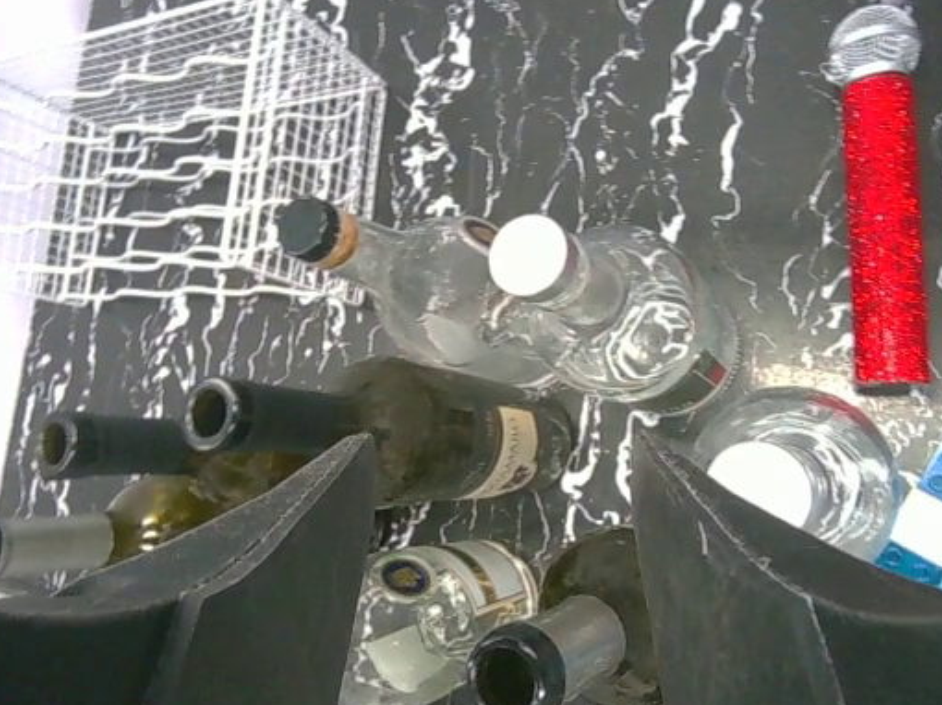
**Question:** After the wrist spins the camera 180 degrees about its viewing axis, where does the black cap at (309, 222) appear, left or right?
**Answer:** right

**Question:** If a cursor moved straight across the picture from left to right, would it pass the wine bottle at (427, 604) before the dark bottle at (588, 646)?
**Answer:** yes

**Question:** Would the dark bottle at (588, 646) need a longer hook than the wine bottle at (427, 604) to pull it in to the camera?
**Answer:** no

**Question:** Tapping the wine bottle at (427, 604) on its right side as the camera sees it: will that move the wine bottle at (427, 604) away from the dark bottle at (588, 646)?
**Answer:** yes

**Question:** Which of the black cap at (309, 222) or the wine bottle at (427, 604) sits with a smaller gap to the image's lower border?
**Answer:** the wine bottle

**Question:** Which of the wine bottle at (427, 604) or the dark bottle at (588, 646) could a straight wire from the camera reach using the shorter length?
**Answer:** the dark bottle

